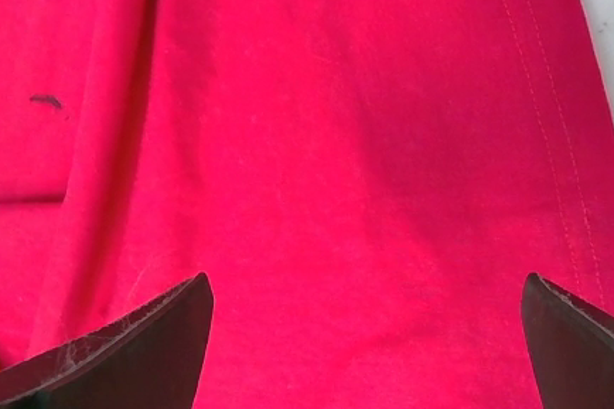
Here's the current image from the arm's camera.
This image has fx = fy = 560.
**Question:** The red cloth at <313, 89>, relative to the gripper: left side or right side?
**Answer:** Should be left.

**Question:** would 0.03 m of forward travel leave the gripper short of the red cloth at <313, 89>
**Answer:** yes

